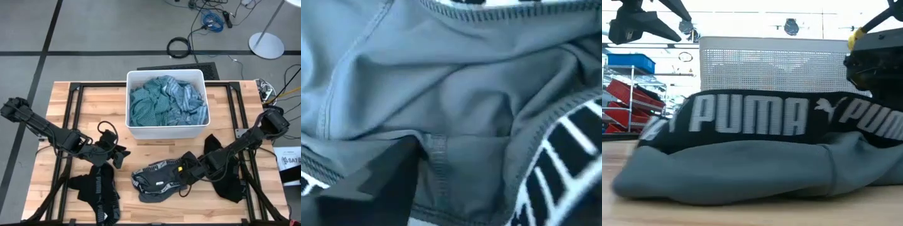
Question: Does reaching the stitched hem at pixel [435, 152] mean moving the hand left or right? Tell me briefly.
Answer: Left, judging by the image.

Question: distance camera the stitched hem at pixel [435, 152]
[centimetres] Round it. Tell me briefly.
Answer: 11 centimetres.

